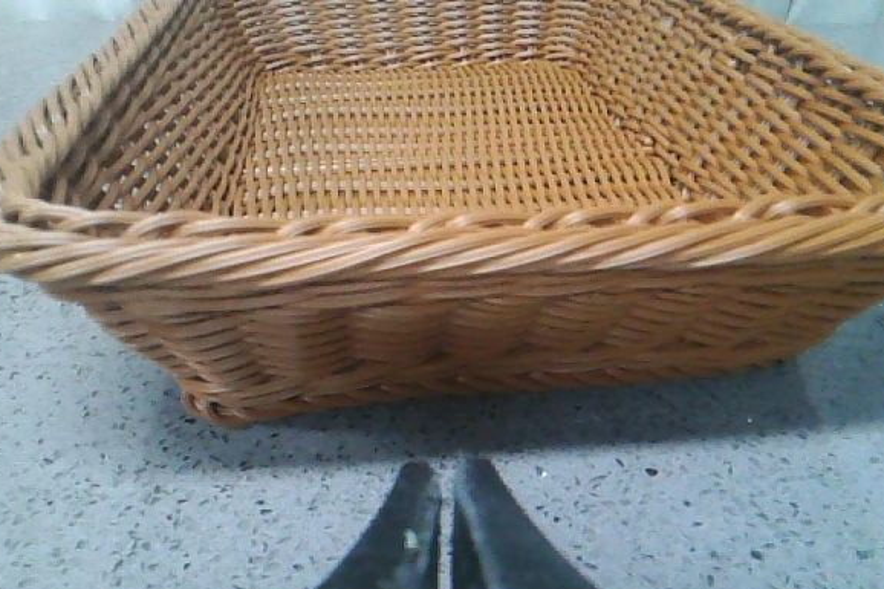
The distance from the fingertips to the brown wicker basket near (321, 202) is 18.8 centimeters.
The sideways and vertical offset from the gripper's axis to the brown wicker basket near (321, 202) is 4.2 centimeters to the left and 2.0 centimeters up.
